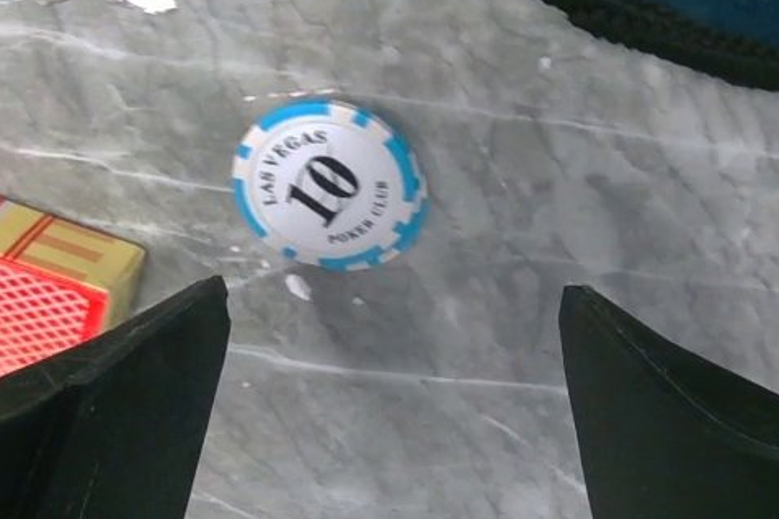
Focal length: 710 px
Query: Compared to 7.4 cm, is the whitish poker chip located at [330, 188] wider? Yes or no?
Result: no
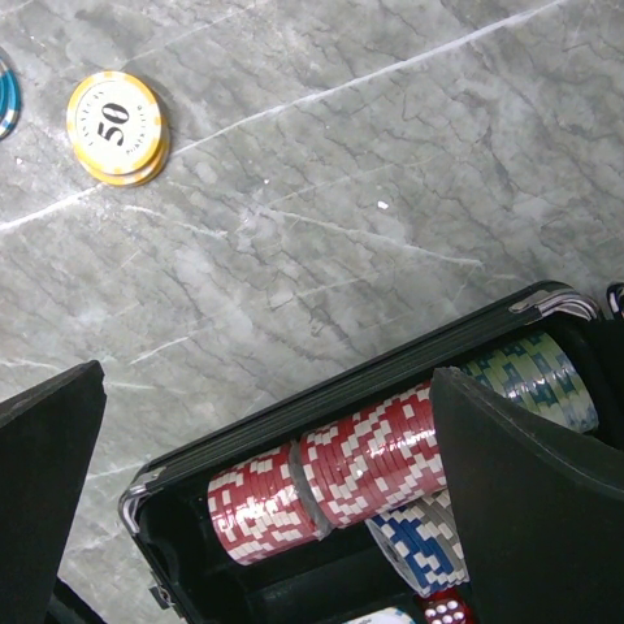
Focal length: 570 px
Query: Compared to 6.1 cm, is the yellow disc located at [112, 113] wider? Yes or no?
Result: no
